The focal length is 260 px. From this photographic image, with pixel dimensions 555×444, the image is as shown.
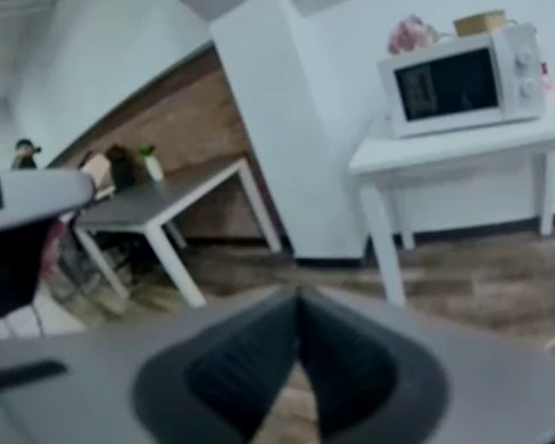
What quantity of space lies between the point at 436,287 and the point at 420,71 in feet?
3.202

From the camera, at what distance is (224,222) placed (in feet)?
6.957

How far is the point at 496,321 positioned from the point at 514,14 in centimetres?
124.9

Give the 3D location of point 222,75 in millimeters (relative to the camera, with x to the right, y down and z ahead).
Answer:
(-346, -869, 1385)

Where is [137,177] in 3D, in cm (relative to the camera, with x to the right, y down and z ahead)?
(-139.9, -39.5, 241.9)

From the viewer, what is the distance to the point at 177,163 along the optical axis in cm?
200.9

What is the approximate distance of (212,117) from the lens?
160.0cm

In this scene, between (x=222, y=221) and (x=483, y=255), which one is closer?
(x=483, y=255)

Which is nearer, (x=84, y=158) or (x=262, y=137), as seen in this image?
(x=262, y=137)

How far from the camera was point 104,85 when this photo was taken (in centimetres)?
179.6

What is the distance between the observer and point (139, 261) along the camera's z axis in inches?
100.80

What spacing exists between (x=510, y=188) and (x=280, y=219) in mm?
1397

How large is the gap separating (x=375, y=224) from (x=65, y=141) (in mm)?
3720

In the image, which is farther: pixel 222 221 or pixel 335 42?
pixel 222 221

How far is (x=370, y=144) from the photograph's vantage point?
2.628ft

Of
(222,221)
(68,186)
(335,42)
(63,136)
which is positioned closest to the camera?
(68,186)

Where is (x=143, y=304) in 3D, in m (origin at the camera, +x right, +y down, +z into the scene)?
(-1.013, 0.652, 1.903)

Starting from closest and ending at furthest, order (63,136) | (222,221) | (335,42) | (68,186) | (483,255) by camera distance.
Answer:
1. (68,186)
2. (335,42)
3. (483,255)
4. (222,221)
5. (63,136)

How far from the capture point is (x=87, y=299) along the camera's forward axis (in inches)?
87.83

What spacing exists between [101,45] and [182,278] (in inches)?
76.52

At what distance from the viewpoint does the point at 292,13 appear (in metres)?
0.917

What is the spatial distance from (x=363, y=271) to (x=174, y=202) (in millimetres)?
1052

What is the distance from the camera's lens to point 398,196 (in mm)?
1271
